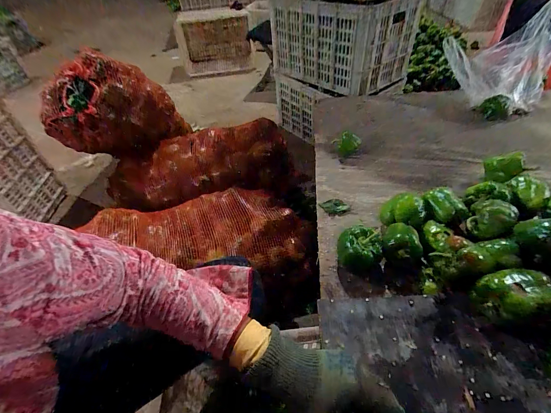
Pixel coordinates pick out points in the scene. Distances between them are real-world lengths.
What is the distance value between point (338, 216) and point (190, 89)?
5.708 ft

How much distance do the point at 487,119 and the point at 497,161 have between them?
0.309m

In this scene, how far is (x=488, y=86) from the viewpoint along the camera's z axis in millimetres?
849

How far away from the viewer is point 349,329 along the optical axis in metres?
0.407

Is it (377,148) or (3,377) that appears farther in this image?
(377,148)

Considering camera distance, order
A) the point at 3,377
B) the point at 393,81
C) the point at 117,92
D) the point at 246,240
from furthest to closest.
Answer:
the point at 393,81 > the point at 117,92 > the point at 246,240 > the point at 3,377

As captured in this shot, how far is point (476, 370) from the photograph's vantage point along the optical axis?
36.2 cm

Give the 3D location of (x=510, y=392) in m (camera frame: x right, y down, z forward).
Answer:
(0.289, 0.228, 0.345)

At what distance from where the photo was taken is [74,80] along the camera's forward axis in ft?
2.669

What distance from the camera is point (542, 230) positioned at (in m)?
0.413

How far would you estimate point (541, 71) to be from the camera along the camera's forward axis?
800 millimetres

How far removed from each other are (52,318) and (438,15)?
9.166ft

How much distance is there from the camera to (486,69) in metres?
0.917

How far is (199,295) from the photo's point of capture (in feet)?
1.046

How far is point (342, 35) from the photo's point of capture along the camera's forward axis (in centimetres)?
98.4

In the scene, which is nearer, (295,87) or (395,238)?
(395,238)

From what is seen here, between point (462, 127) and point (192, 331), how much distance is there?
94.3 centimetres

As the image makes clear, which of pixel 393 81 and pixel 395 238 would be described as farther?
pixel 393 81

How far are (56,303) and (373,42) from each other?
3.587ft

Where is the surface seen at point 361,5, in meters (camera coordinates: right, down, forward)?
(0.313, -0.730, 1.018)

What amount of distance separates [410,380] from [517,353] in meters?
0.152

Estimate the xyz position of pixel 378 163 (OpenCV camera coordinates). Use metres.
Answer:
(0.259, -0.108, 0.704)

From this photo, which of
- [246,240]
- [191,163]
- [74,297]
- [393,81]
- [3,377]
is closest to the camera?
[3,377]
